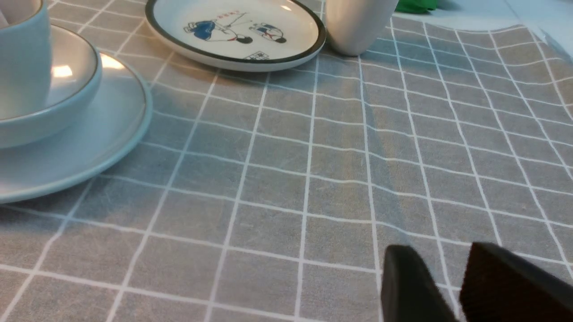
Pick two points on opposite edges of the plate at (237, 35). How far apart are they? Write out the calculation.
Physical span ≈ 17.8 cm
Edges: (156, 36), (325, 36)
Span in pixels = 325 - 156 = 169 px
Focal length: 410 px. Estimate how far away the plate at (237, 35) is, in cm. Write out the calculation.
Depth = focal length * physical span / span in pixels = 410 * 17.8 / 169 = 43.2 cm
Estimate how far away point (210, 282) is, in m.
0.235
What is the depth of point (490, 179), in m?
0.354
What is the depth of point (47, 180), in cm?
25.0
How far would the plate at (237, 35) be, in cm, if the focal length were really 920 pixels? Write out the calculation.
Depth = focal length * physical span / span in pixels = 920 * 17.8 / 169 = 96.9 cm
